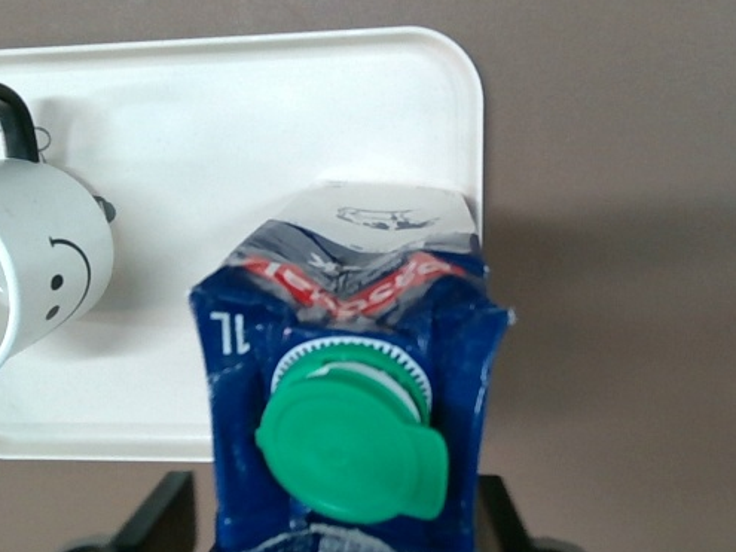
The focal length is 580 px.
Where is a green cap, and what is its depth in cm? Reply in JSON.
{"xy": [348, 442], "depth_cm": 10.4}
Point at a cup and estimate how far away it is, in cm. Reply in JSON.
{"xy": [5, 244], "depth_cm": 22.6}
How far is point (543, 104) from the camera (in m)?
0.276
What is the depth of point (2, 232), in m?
0.227
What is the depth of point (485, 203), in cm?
29.1
